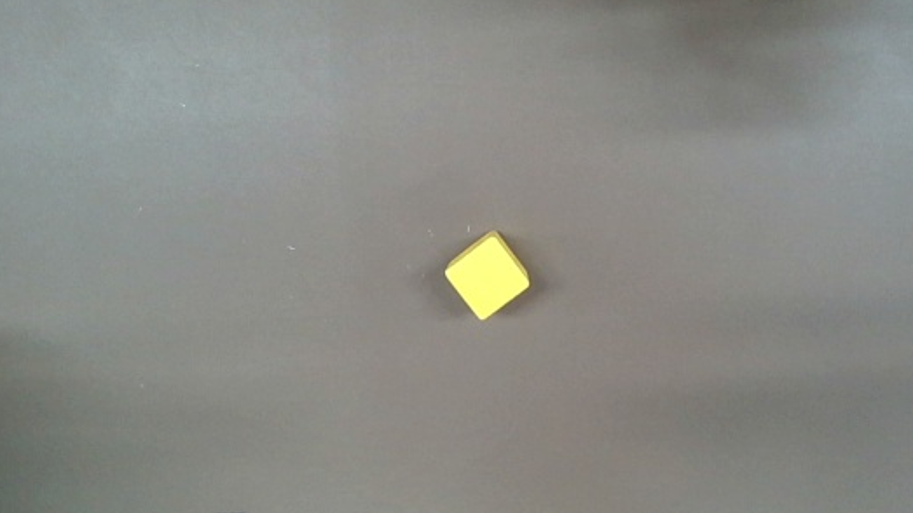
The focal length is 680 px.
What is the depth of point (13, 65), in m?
0.55
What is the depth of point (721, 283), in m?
0.58
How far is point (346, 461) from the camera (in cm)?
61.4
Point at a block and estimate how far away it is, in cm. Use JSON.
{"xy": [487, 273], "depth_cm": 52.7}
